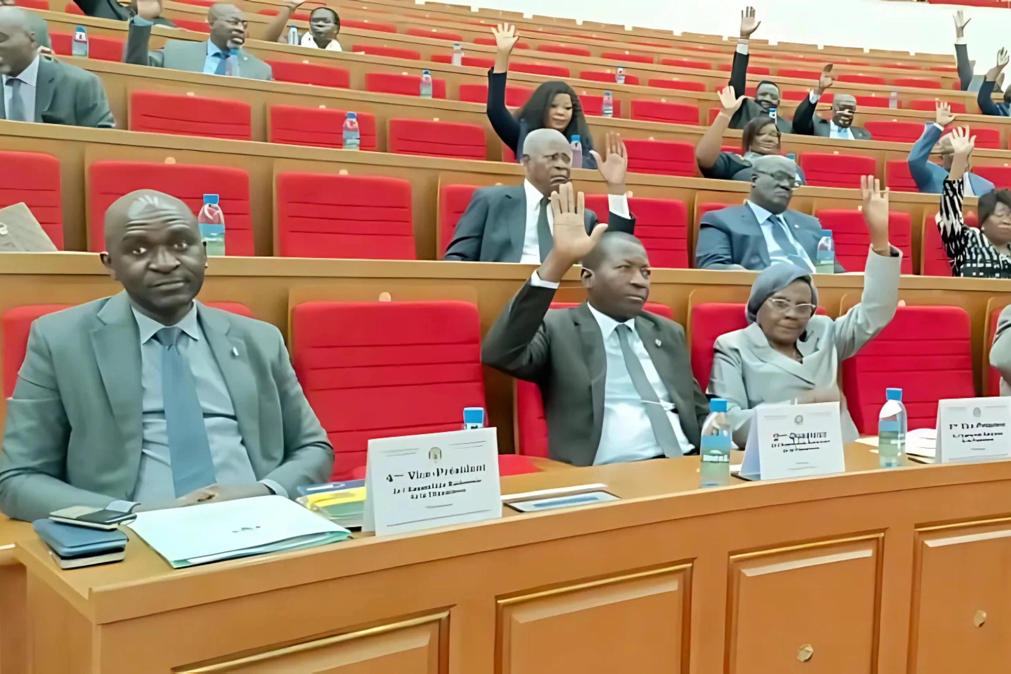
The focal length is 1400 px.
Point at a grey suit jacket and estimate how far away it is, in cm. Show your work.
Location: (584, 368)
Opposite edges: (488, 335), (708, 410)
Apparent size = sqrt((708 - 488)^2 + (410 - 335)^2) = 232 px
True size ≈ 66.6 cm
Distance from the camera = focal length * true size / apparent size = 1400 * 66.6 / 232 = 401.9 cm
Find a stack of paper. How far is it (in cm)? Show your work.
Location: (233, 530)
Opposite edges: (137, 533), (350, 531)
Apparent size = sqrt((350 - 137)^2 + (533 - 531)^2) = 213 px
True size ≈ 39.6 cm
Distance from the camera = focal length * true size / apparent size = 1400 * 39.6 / 213 = 260.3 cm
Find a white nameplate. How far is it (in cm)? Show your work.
Location: (431, 481)
Opposite edges: (366, 495), (498, 466)
Apparent size = sqrt((498 - 366)^2 + (495 - 466)^2) = 135 px
True size ≈ 25.7 cm
Distance from the camera = focal length * true size / apparent size = 1400 * 25.7 / 135 = 266.5 cm
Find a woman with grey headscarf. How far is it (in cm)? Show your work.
Location: (802, 333)
Opposite edges: (729, 416), (887, 192)
Apparent size = sqrt((887 - 729)^2 + (416 - 192)^2) = 274 px
True size ≈ 83.7 cm
Distance from the camera = focal length * true size / apparent size = 1400 * 83.7 / 274 = 427.7 cm
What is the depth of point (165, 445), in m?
3.267
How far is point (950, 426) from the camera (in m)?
3.275
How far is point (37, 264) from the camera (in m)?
3.547
